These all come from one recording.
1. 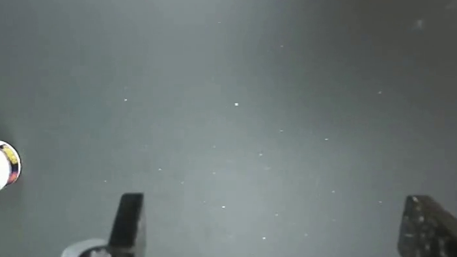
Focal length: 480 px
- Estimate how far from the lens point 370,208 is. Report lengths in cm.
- 52.6 cm
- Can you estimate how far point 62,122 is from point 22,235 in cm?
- 15.0 cm
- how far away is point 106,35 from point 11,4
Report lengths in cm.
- 11.1 cm
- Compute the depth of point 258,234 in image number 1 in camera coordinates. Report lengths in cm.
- 53.7 cm
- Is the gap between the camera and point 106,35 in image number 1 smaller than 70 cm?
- yes
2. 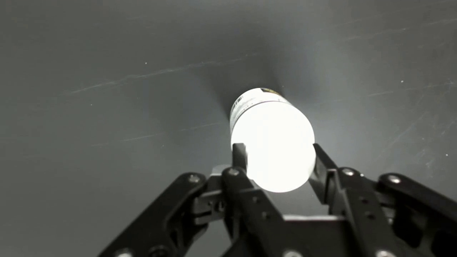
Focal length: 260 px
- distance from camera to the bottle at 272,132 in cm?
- 16.2 cm
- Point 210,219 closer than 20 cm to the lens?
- yes
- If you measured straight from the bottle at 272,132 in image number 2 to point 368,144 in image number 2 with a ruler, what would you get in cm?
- 14.5 cm
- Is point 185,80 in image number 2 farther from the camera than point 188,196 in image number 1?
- no
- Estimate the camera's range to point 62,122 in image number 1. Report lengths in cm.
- 52.9 cm
